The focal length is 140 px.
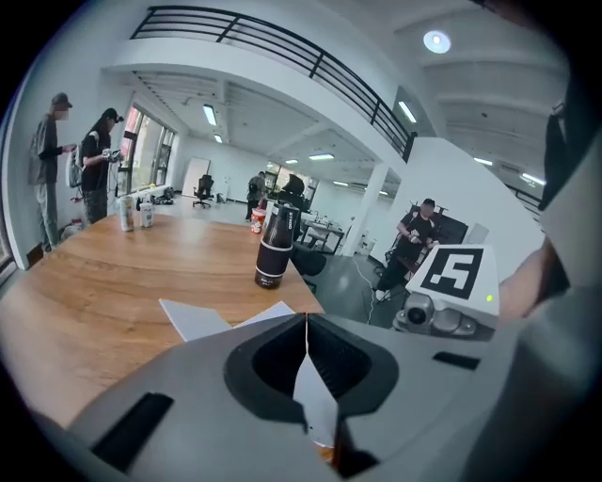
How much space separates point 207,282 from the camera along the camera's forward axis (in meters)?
0.347

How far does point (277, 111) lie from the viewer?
2299 millimetres

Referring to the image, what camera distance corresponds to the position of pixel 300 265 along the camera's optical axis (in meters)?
1.306

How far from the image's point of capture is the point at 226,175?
4941mm

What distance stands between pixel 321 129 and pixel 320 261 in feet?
8.897

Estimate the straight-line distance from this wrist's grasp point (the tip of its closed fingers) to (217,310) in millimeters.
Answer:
294

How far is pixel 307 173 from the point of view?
4.959 m

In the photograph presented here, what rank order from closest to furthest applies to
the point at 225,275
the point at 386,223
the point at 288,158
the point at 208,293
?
the point at 208,293
the point at 225,275
the point at 386,223
the point at 288,158

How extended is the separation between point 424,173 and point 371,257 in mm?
2611

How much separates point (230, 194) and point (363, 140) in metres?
5.200

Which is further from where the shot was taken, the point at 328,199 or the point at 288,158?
the point at 328,199

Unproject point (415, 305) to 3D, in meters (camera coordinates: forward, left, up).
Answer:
(0.113, -0.109, -0.062)

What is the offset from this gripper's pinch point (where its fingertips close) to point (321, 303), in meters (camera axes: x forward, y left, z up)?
(1.445, -0.181, -0.648)

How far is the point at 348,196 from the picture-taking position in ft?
17.261

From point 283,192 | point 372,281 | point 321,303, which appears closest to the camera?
point 283,192

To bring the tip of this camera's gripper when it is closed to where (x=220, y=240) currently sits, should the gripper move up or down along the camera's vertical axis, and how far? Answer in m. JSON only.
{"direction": "up", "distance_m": 0.064}

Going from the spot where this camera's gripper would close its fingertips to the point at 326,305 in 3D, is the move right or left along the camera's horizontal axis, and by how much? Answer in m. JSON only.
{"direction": "right", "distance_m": 0.246}

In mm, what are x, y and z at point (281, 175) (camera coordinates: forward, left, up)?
(5092, 884, 2577)

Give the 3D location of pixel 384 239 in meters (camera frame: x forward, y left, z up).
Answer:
(3.457, -2.091, 0.085)

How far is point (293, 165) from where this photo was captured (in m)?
4.899

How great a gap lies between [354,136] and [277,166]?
378.8 cm

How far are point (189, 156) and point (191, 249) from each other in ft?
21.524

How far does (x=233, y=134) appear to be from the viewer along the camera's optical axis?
154.14 inches

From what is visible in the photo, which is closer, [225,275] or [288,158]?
[225,275]

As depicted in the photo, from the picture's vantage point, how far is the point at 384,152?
2.528 meters

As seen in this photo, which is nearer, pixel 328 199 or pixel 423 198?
pixel 423 198

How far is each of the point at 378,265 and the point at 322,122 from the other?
3573 millimetres
